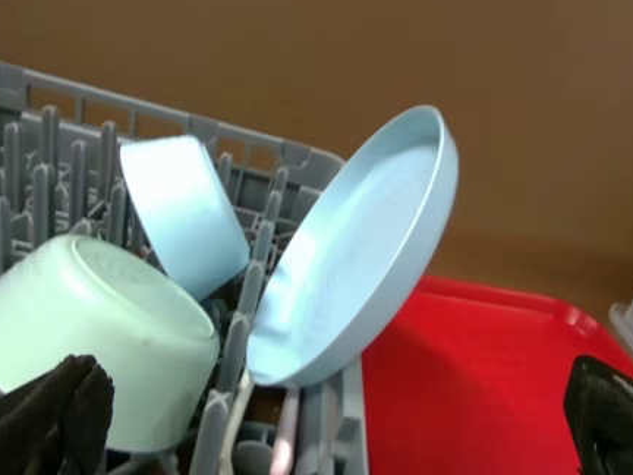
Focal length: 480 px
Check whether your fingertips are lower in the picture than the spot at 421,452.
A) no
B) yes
A

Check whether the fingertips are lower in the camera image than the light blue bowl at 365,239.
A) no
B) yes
B

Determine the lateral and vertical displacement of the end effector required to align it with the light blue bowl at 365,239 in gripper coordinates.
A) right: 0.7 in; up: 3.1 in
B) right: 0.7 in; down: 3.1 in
B

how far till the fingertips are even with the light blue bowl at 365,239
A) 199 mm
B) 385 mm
A

